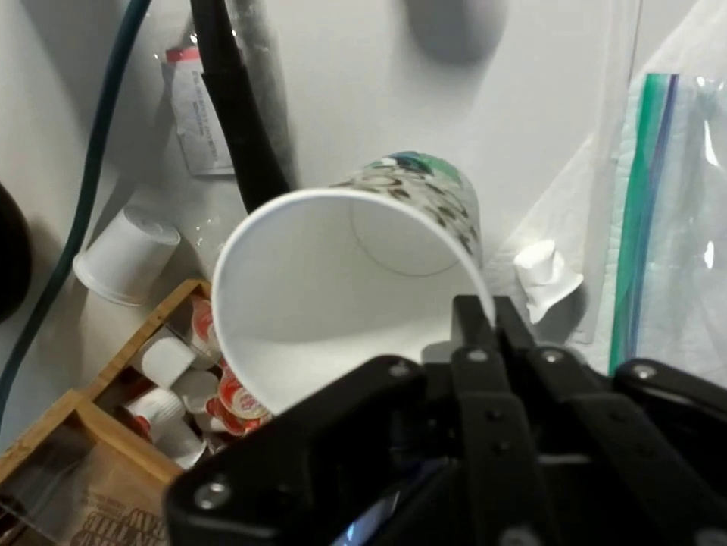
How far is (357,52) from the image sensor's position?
0.979 ft

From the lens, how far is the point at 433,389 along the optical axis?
123mm

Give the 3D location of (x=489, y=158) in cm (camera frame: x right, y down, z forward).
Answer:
(7.1, -6.4, 30.9)

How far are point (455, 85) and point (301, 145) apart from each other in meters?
0.093

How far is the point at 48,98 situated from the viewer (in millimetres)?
337

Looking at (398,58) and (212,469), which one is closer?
(212,469)

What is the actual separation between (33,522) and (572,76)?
315 mm

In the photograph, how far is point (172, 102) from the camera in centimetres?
32.1

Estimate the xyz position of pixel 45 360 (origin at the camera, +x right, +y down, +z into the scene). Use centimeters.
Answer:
(-23.3, 6.5, 41.6)

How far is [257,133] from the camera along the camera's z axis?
29.5 cm

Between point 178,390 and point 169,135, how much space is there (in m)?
0.153

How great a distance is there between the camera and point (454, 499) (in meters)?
0.086

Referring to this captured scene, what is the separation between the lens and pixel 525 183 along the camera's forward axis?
1.021ft

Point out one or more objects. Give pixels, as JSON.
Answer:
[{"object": "top paper cup", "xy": [338, 295]}]

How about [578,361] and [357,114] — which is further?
[357,114]

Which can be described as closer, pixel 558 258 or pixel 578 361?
pixel 578 361

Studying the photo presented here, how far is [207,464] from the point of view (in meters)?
0.092

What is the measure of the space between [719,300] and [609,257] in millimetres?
64
